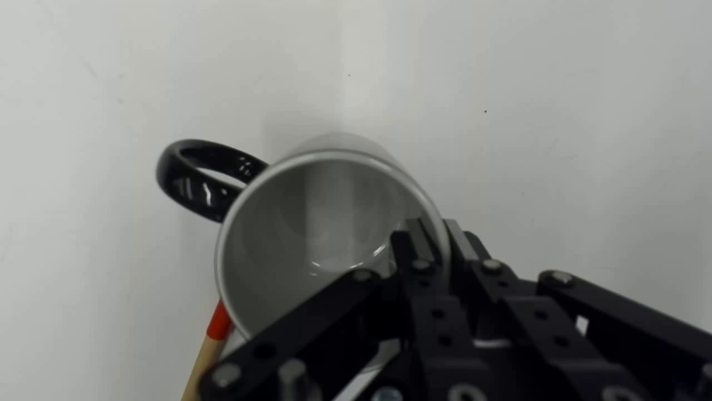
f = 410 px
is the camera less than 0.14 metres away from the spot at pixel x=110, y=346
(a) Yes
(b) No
b
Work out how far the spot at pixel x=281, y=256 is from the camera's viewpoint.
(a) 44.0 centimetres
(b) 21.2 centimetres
b
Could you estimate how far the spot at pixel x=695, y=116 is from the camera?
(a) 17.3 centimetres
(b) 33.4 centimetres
b
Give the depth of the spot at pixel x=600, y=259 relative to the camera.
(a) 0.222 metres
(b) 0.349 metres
b
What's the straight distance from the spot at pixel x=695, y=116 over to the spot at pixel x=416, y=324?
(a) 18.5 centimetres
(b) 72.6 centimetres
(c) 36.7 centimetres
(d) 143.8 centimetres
c
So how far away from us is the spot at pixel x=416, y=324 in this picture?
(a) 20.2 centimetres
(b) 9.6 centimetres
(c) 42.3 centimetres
b
